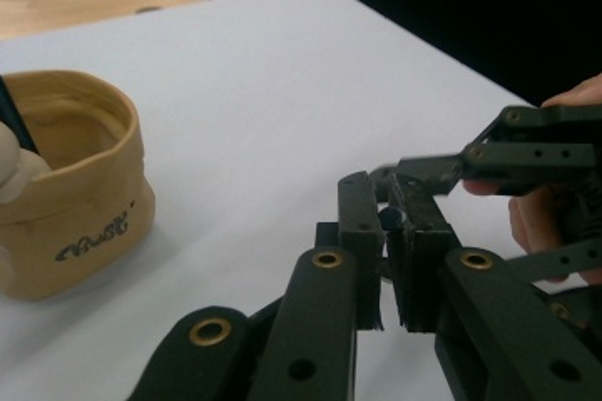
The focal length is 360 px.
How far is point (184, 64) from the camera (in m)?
0.318
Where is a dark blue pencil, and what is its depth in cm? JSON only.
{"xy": [393, 218], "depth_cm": 9.7}
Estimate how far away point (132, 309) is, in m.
0.184
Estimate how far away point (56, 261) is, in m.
0.158
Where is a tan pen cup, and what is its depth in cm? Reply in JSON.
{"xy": [64, 209], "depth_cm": 14.4}
